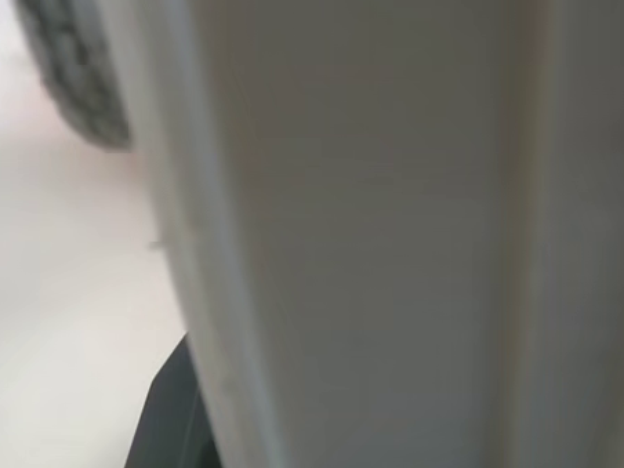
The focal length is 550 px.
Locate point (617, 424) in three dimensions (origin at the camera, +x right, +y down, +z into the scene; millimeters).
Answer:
(33, 21, 59)

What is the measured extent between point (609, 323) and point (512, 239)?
1.3 cm

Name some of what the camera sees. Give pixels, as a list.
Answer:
- box [416, 220]

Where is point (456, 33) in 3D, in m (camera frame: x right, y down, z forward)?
(0.012, -0.017, 0.044)

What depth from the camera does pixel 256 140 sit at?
48mm

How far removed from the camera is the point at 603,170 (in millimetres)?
48

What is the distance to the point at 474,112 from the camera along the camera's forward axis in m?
0.047

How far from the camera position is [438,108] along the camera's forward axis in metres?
0.046

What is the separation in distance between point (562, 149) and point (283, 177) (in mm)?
25

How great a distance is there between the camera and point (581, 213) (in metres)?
0.050

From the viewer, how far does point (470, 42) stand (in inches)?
1.76

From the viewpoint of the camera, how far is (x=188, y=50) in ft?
0.148

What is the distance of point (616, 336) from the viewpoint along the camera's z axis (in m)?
0.054
